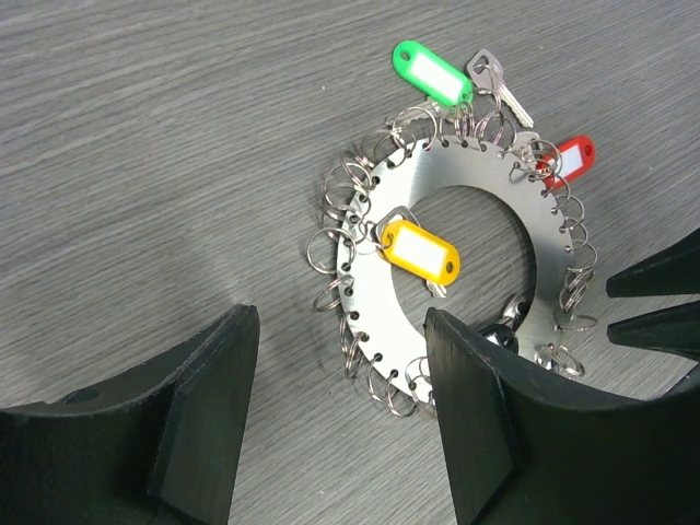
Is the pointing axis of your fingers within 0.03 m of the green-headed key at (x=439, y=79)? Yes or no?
No.
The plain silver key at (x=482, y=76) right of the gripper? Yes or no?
Yes.
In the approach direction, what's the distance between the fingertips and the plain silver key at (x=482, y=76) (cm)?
15.0 cm.
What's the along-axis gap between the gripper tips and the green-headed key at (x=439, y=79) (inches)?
5.3 in.
